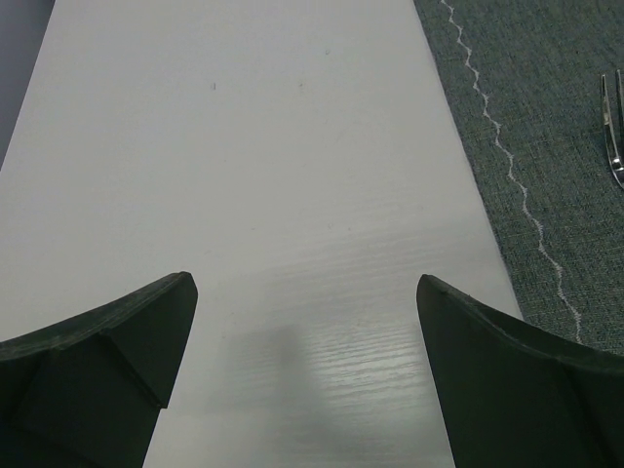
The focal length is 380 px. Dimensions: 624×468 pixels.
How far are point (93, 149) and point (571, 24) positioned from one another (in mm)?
351

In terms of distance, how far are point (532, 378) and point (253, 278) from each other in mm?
170

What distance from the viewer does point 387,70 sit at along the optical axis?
261 mm

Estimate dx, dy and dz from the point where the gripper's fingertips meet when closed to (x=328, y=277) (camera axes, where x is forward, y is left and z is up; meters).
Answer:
(0.062, -0.011, -0.006)

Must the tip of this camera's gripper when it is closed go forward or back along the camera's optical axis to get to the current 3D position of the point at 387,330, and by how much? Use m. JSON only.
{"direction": "forward", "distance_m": 0.043}

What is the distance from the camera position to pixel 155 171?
274 millimetres

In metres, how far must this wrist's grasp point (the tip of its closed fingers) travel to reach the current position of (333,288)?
0.06

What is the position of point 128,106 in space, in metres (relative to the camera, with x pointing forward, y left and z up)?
(0.310, 0.154, 0.108)

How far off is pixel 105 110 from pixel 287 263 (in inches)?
8.72

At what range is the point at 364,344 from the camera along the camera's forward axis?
7.56 inches

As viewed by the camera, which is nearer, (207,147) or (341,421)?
(341,421)

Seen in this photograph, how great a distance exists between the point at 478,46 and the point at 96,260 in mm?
293

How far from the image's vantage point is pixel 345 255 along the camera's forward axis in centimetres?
21.4

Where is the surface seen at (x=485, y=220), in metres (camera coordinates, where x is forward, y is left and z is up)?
(0.202, -0.090, 0.009)

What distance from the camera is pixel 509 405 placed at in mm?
78

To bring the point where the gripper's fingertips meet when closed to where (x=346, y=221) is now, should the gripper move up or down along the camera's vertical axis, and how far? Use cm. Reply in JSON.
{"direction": "up", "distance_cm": 2.6}

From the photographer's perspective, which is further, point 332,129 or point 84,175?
point 84,175

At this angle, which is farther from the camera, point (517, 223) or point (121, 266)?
point (121, 266)

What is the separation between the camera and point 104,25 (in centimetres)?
37.1

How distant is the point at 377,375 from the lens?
0.605ft

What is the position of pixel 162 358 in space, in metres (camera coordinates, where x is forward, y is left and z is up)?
(0.122, 0.049, -0.039)

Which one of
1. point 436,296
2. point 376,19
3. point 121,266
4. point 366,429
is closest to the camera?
point 436,296

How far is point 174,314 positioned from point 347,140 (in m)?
0.16

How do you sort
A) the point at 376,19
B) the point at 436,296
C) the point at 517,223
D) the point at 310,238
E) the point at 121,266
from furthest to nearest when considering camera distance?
1. the point at 376,19
2. the point at 121,266
3. the point at 310,238
4. the point at 517,223
5. the point at 436,296

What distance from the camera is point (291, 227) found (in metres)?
0.23

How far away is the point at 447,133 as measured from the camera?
230mm

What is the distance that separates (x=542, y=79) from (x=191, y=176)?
23.3cm
